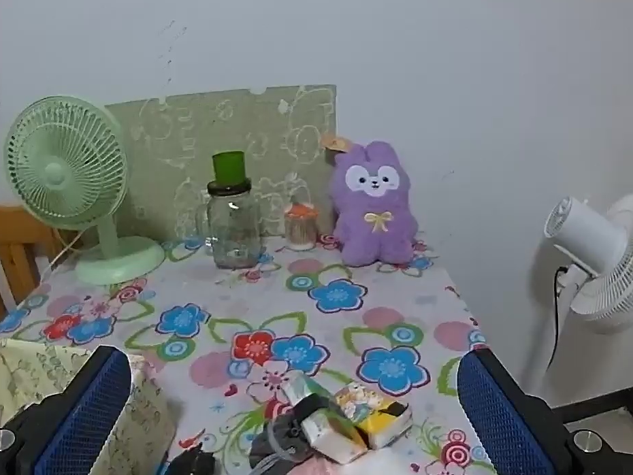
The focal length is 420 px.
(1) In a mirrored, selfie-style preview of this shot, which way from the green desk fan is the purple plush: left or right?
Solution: left
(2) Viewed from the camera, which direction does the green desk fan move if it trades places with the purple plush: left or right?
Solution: right
